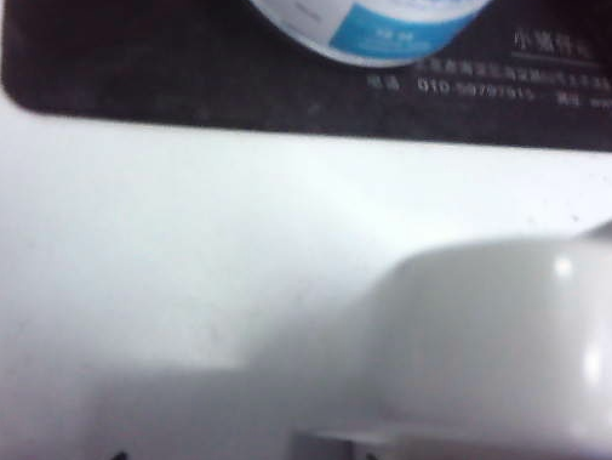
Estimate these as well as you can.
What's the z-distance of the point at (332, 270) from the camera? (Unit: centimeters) 14.2cm.
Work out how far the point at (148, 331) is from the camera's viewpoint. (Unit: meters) Maybe 0.121m.
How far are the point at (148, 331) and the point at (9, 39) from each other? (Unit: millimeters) Roughly 76mm.
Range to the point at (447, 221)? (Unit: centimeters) It's about 16.0cm away.
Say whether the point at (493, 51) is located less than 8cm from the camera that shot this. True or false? false
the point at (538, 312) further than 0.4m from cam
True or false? false
